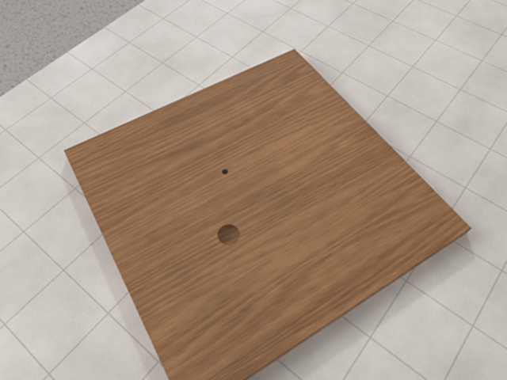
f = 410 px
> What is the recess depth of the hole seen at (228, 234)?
around 0.4cm
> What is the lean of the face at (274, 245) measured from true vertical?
around 90°
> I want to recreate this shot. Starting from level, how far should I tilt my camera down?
around 59°
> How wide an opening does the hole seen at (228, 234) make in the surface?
around 1.5cm
